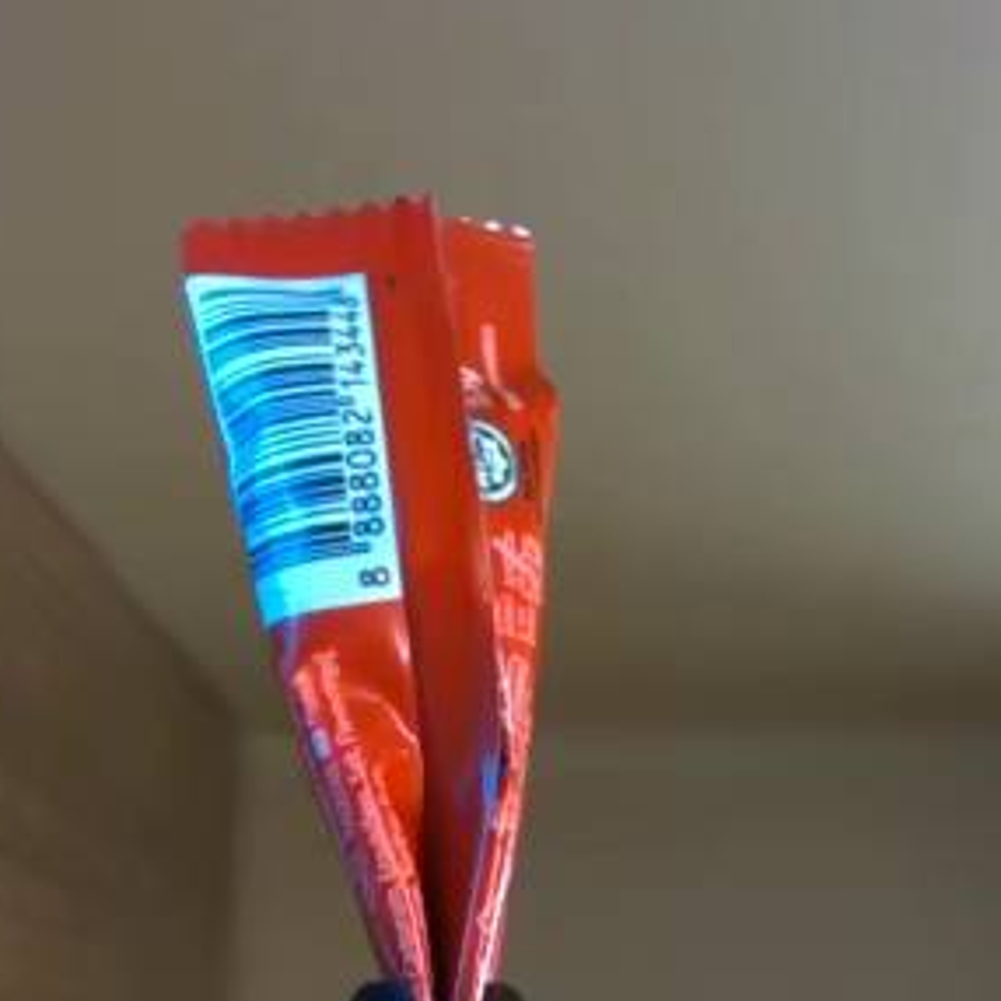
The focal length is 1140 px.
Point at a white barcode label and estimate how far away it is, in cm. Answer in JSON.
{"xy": [285, 327], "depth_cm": 9.4}
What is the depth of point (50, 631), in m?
0.427
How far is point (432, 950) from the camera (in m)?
0.084
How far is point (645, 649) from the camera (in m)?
0.557
